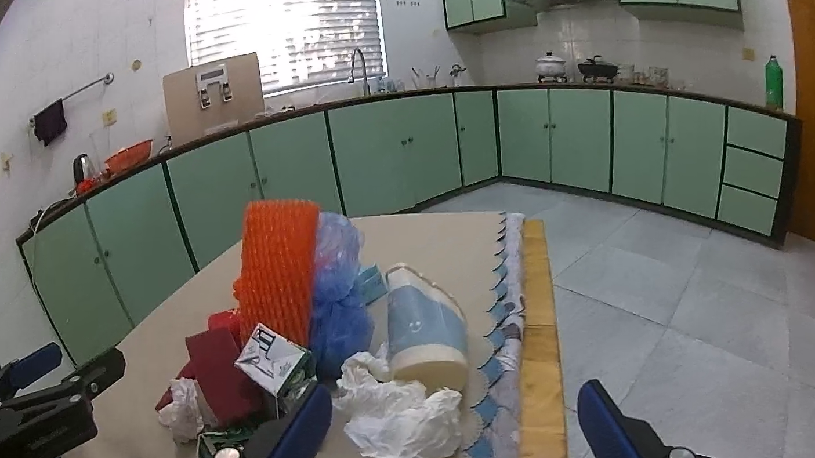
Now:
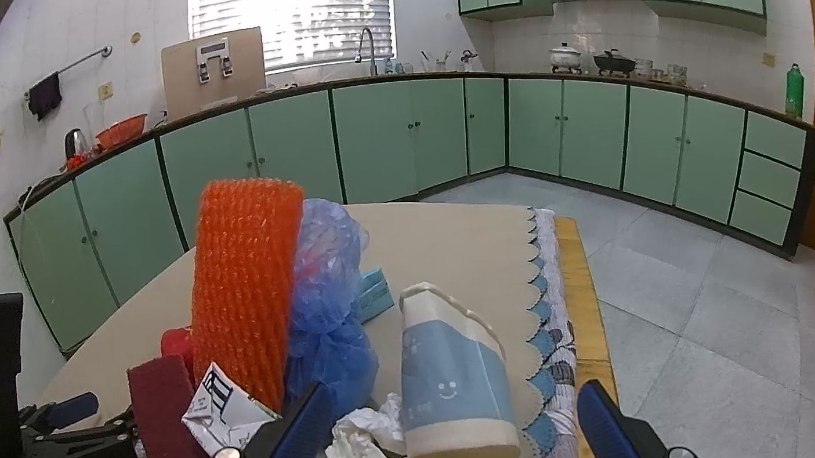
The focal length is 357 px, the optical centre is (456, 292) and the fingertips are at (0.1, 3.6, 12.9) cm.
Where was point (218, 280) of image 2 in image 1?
[262, 268]
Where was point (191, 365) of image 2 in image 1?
[237, 331]
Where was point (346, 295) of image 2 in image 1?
[350, 276]
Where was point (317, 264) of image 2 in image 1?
[329, 256]
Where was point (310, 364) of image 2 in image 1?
[326, 323]
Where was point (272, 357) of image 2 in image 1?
[301, 316]
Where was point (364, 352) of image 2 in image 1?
[364, 316]
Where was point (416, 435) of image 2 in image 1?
[396, 358]
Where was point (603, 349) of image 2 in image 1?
[551, 317]
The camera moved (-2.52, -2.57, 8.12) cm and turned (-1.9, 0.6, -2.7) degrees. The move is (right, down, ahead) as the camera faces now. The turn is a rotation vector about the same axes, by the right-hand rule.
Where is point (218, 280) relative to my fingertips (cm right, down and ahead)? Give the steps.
Match in image 1: (262, 268)
Lens distortion: too large to triangulate
Estimated depth ≈ 14.5 cm
Right of the camera ≈ -11.6 cm
Down from the camera ≈ -0.6 cm
Offset = (right, down, depth) - fingertips = (-11.6, -0.6, 14.5) - (0.1, 3.6, 12.9) = (-11.7, -4.2, 1.6) cm
Between the fingers? no
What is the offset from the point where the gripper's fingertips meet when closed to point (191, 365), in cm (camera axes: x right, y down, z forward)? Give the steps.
Match in image 1: (237, 331)
Lens distortion: too large to triangulate
Estimated depth ≈ 17.1 cm
Right of the camera ≈ -16.4 cm
Down from the camera ≈ 4.5 cm
Offset = (right, down, depth) - fingertips = (-16.4, 4.5, 17.1) - (0.1, 3.6, 12.9) = (-16.5, 0.9, 4.2) cm
Between the fingers? no
